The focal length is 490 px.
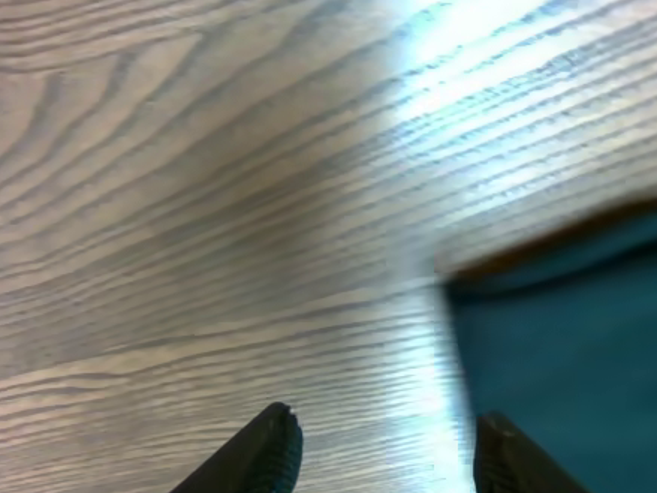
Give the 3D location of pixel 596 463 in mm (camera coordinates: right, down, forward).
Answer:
(143, 116, 241)

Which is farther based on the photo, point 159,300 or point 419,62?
point 159,300

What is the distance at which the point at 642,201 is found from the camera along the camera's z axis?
0.658 ft

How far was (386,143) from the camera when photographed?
202 millimetres

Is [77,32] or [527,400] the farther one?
[527,400]

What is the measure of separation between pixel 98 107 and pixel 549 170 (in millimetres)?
189

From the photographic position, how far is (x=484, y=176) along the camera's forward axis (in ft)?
0.67

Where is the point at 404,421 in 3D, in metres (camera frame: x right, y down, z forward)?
(0.039, 0.090, 0.245)

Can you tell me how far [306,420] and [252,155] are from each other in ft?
0.44

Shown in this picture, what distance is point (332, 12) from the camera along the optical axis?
0.19 meters

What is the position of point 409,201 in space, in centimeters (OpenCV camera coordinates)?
(3.5, -1.9, 20.9)

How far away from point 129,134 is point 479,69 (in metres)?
0.14

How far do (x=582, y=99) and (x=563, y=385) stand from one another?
0.14 meters

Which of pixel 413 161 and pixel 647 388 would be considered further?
pixel 647 388

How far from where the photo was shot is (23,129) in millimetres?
213

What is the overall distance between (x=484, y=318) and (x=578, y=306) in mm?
45

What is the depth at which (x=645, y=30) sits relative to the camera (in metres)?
0.18

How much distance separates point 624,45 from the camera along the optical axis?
0.598ft

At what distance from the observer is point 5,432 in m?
0.26

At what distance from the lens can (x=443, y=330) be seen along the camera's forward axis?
22.7 cm

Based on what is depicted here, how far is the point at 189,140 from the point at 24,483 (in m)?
0.21
